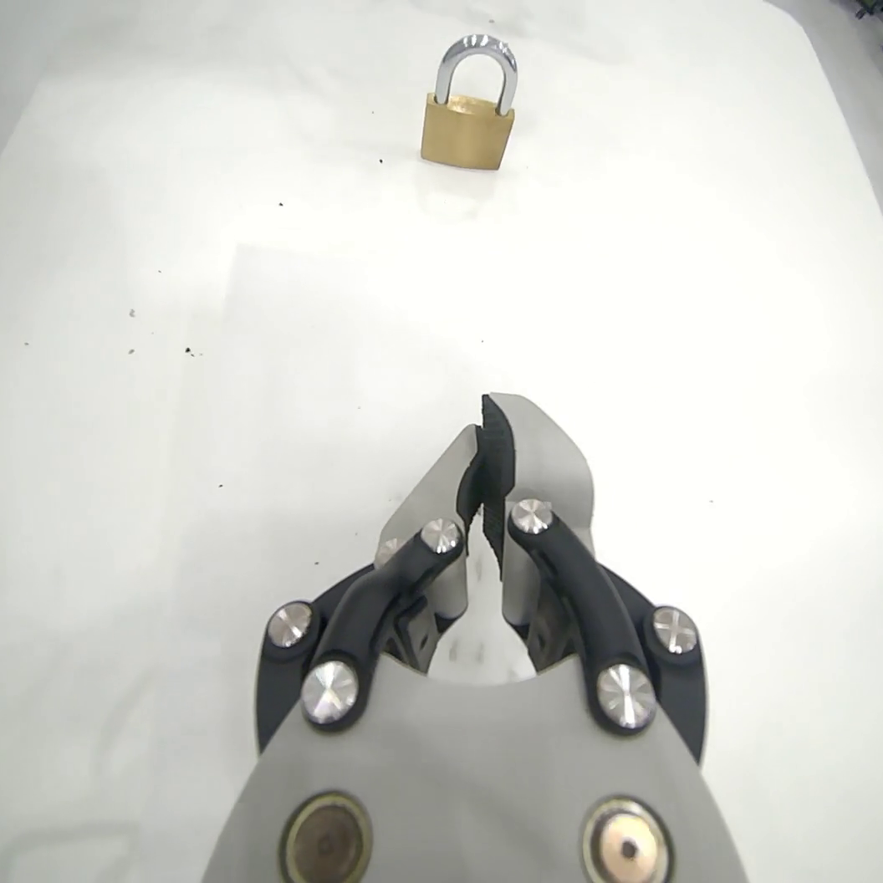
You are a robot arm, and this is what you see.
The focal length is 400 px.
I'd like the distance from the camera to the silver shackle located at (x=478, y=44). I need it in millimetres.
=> about 171 mm
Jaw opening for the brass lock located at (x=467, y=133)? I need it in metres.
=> about 0.043 m
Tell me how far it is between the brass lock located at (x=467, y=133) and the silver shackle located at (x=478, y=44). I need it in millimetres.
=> about 39 mm
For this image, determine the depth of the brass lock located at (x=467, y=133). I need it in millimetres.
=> about 205 mm
